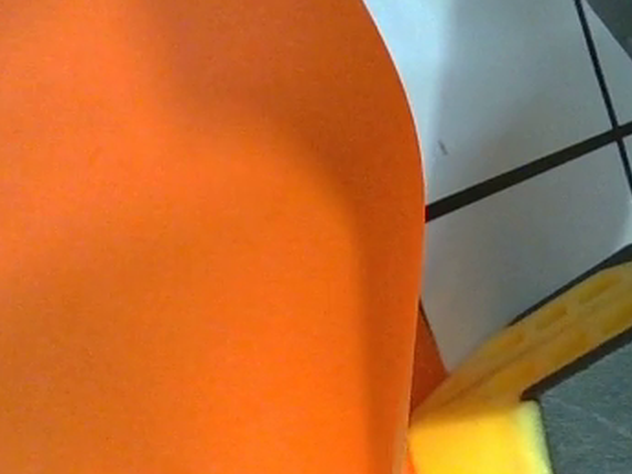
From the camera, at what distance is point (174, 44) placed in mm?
139

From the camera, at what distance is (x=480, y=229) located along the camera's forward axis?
0.181m

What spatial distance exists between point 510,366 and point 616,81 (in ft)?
0.403

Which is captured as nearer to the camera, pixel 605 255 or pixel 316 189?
pixel 316 189

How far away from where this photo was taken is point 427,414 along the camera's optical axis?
0.150 meters

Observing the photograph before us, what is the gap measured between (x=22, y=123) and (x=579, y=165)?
0.150m

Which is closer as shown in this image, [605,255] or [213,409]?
[213,409]

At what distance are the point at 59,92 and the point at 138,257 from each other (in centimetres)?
3.0

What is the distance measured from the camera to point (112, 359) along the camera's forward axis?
0.408ft

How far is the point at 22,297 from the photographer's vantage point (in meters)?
0.118

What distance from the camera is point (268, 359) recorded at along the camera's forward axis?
0.140 m

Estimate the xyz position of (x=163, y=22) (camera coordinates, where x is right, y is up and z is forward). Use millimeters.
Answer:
(-27, 39, 138)

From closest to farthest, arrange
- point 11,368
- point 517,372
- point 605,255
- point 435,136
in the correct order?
point 11,368
point 517,372
point 435,136
point 605,255

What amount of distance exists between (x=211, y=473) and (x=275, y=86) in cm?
7.6

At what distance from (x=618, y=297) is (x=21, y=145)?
0.367 feet

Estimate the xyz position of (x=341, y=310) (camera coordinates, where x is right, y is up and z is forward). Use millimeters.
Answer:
(6, -15, 151)

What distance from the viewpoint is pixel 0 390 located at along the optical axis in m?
0.114

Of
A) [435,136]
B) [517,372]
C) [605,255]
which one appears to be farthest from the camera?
[605,255]

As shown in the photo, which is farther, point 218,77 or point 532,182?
point 532,182

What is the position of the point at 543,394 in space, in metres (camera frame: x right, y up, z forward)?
(0.040, -0.028, 0.123)

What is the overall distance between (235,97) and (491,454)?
3.32 inches

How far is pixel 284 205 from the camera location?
148 mm

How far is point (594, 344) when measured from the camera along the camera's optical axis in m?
0.126
